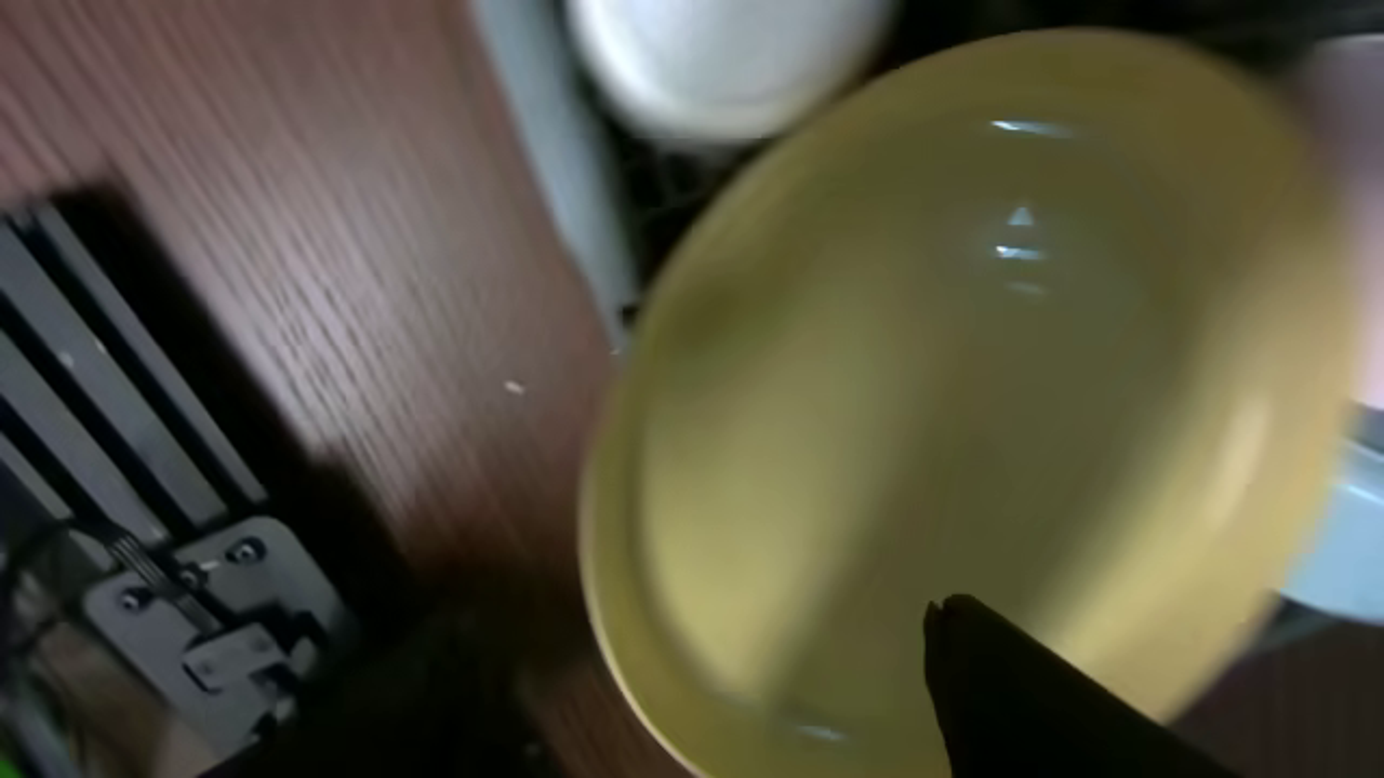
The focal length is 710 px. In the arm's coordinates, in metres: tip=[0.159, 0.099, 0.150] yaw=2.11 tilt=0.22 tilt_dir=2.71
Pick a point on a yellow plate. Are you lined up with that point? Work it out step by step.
Yellow plate: at (982, 390)
Spot straight below the gripper: (609, 340)
Gap right in the image ≈ 0.091 m
Gap up in the image ≈ 0.005 m, after correcting for the viewing angle (in raw pixels, the point is below the landing spot)
Image right, in the arm's axes = (cos(yaw), sin(yaw)) = (cos(2.11), sin(2.11)) = (-0.513, 0.858)
Image up, in the arm's axes = (-sin(yaw), cos(yaw)) = (-0.858, -0.513)
Move = gap right × image right + gap up × image up = 0.091 × (-0.513, 0.858) + 0.005 × (-0.858, -0.513) = (-0.051, 0.076) m
Target = tip + move = (0.159, 0.099) + (-0.051, 0.076) = (0.108, 0.175) m
Length of the move = √((-0.051)² + 0.076²) = 0.092 m
Lined up (within 0.02 m)? 0.092 ≥ 0.02, so no
